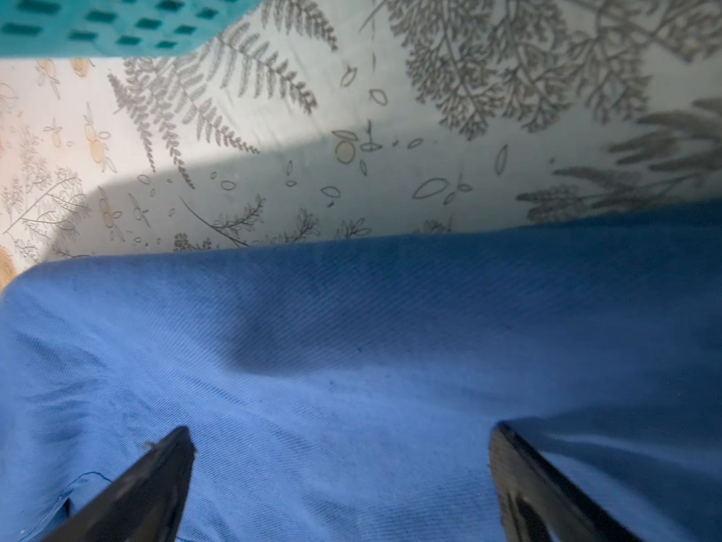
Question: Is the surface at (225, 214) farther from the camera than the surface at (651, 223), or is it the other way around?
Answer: the surface at (225, 214)

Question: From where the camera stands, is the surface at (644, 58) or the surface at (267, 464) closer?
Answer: the surface at (644, 58)

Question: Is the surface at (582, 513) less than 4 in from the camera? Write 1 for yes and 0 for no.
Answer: 1

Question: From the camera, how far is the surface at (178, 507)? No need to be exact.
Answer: about 3 in

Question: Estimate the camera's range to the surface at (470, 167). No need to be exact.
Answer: about 4 in

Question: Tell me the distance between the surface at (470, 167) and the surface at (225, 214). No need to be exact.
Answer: about 4 in

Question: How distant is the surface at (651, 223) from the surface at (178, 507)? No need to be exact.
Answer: about 6 in

